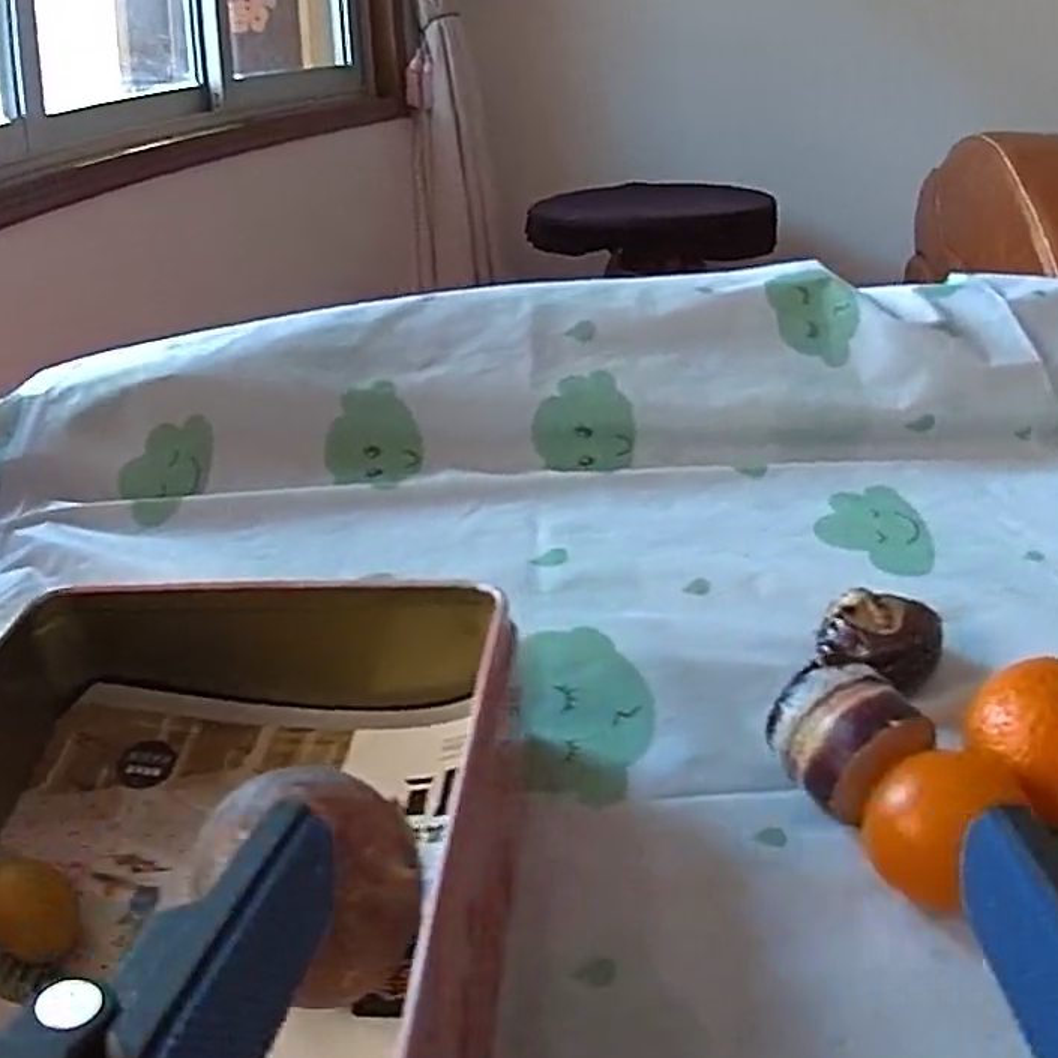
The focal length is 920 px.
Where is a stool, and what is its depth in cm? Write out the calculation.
Position in the image: (658, 230)
Edges: (525, 232), (776, 223)
Size in the image = √((776 - 525)² + (232 - 223)²) = 251 px
Real size ≈ 57.5 cm
Distance from the camera = focal length · real size / size in the image = 920 · 57.5 / 251 = 210.8 cm
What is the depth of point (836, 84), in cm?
217.4
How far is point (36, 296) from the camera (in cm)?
111.3
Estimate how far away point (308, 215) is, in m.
1.785
